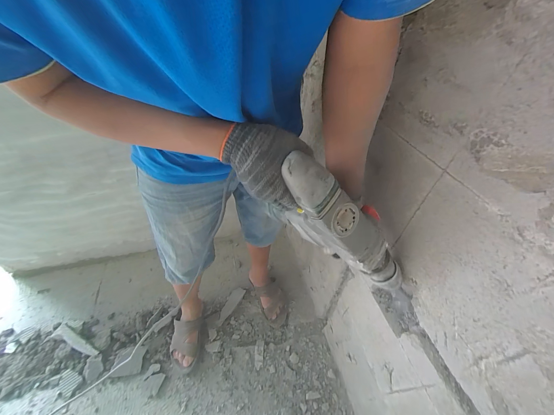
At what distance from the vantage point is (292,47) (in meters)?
0.236

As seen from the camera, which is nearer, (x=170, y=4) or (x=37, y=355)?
(x=170, y=4)

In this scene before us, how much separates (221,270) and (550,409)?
103.3 centimetres

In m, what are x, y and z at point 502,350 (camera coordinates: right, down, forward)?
(0.288, 0.182, 0.299)

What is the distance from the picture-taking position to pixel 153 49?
0.591ft

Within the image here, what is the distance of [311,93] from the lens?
2.374 feet

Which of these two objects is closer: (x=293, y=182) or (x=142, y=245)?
(x=293, y=182)

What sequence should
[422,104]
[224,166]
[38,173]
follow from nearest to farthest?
[422,104] < [224,166] < [38,173]

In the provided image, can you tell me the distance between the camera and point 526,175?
25.2 centimetres

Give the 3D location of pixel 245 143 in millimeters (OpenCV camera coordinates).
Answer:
(-38, -76, 280)

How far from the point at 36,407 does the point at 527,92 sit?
1.331 meters

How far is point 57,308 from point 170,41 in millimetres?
1202

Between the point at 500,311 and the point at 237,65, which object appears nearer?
the point at 237,65

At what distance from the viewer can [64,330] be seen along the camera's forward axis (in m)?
0.865

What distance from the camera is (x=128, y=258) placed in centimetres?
110.1

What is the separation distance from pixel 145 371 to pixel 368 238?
36.16 inches

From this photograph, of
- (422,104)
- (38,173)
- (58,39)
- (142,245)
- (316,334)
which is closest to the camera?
(58,39)

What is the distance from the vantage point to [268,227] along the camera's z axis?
77.7 cm

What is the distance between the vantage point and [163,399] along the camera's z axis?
0.775 metres

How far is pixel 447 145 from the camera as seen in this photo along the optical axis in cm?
33.2

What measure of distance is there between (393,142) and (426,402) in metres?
0.490

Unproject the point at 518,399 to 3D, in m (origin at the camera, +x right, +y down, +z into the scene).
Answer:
(0.299, 0.238, 0.291)

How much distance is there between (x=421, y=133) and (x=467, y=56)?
0.107 meters
